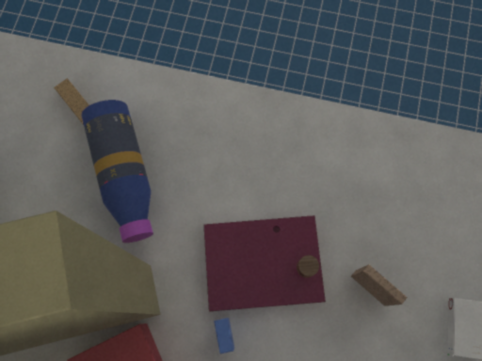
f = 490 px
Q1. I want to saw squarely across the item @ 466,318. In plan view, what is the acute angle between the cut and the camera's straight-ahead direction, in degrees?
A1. 82°

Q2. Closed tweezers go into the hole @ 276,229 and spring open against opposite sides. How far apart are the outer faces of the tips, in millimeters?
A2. 7 millimeters

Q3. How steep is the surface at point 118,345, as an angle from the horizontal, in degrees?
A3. 0°

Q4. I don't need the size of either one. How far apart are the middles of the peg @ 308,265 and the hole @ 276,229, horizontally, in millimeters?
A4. 47 millimeters

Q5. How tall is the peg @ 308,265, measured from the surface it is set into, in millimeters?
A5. 20 millimeters

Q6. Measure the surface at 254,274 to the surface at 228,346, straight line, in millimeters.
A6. 81 millimeters

